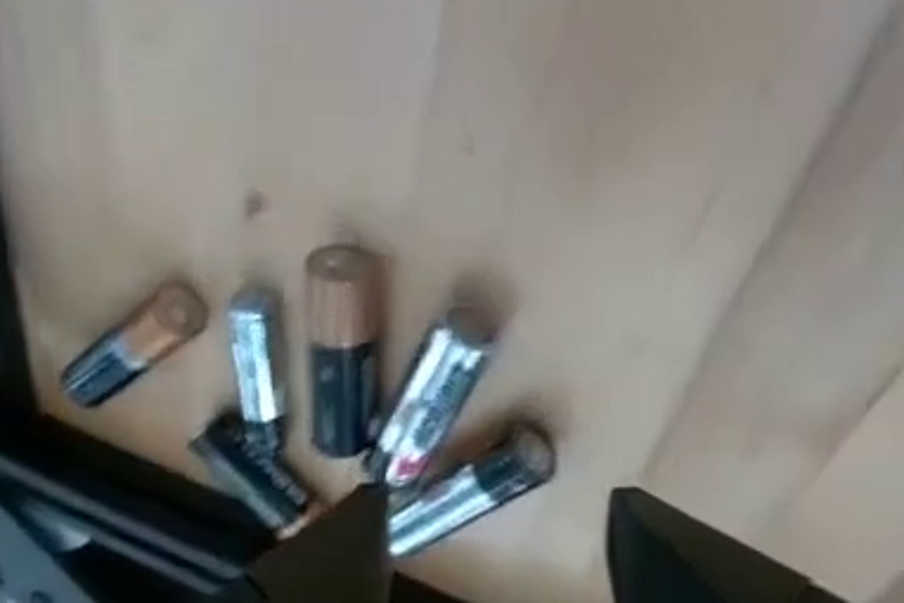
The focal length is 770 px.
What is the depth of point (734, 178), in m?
0.122
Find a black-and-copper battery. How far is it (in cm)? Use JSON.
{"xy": [169, 320], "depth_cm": 17.5}
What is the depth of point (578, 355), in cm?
15.2
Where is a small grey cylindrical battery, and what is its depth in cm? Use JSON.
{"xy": [448, 367], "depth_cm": 14.9}
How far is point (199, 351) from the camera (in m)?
0.188
